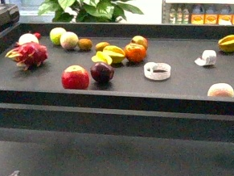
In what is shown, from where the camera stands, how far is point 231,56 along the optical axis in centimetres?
130.8

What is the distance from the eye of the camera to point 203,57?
4.020 feet

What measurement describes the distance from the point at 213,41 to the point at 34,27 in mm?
884

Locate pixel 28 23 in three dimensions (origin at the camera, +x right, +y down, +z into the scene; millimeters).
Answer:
(-448, -321, 1649)

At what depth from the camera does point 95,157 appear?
0.782 meters

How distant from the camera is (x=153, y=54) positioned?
1360 mm

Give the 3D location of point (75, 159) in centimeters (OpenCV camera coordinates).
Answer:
(-10.1, 17.6, 78.3)

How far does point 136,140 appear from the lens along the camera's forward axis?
2.736ft

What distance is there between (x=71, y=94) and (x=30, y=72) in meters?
0.378

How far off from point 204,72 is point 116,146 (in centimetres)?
53.2

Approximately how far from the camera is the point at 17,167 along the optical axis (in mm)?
767

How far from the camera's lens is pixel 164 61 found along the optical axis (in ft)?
4.214

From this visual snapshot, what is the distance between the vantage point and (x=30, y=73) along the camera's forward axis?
123.4 centimetres

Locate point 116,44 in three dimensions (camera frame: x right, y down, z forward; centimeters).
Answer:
(-0.3, -19.9, 148.3)

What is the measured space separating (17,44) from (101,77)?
490 mm

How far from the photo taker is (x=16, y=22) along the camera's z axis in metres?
1.725
